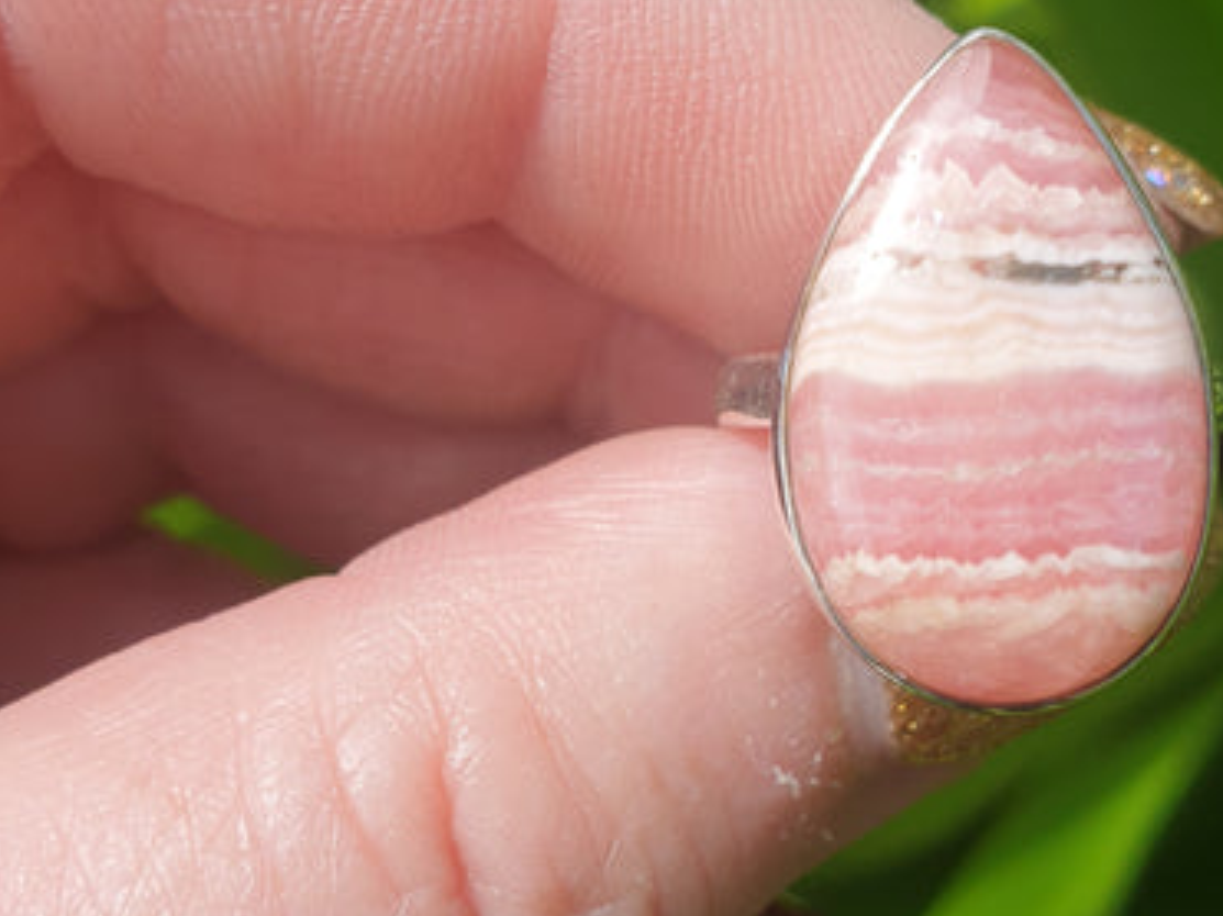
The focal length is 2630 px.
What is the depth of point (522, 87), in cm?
11.0
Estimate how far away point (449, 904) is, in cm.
9.0
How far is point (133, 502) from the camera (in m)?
0.131
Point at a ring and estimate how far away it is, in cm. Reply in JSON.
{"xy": [993, 400], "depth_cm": 9.2}
